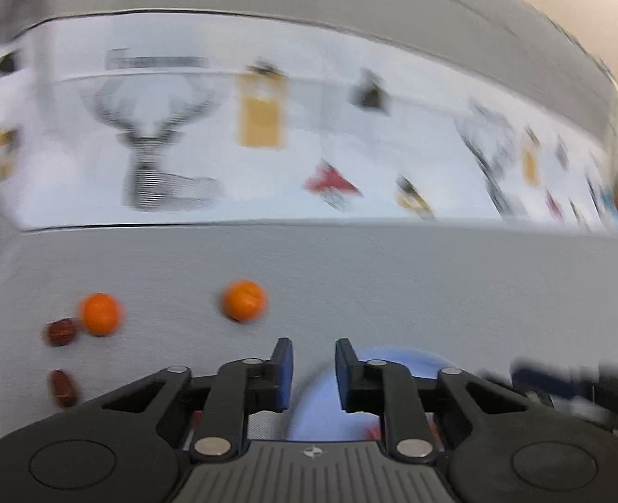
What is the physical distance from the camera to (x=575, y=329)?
412 mm

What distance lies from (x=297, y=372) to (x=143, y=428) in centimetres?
23.7

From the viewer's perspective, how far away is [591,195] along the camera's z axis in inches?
32.06

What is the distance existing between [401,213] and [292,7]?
0.35m

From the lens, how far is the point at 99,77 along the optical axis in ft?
1.17

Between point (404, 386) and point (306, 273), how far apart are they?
0.945 ft

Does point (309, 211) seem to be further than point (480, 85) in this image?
No

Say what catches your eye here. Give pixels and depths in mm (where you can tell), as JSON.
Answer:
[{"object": "round mandarin", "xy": [244, 300], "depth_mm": 302}, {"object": "plate", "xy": [400, 359]}, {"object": "dark red date", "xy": [62, 331], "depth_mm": 228}]

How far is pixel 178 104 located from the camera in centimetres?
41.6

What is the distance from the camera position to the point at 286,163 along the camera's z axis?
0.47 metres

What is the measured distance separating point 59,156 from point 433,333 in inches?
20.87

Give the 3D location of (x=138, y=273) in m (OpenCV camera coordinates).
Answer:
(-0.172, 0.021, 0.315)

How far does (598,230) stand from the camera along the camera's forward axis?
75.7 cm

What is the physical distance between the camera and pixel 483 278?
446mm

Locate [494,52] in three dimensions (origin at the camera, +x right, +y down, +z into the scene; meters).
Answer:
(0.372, -0.406, 0.533)

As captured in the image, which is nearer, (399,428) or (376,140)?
(399,428)

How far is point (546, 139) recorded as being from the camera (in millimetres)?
670

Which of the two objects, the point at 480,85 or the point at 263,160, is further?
the point at 480,85
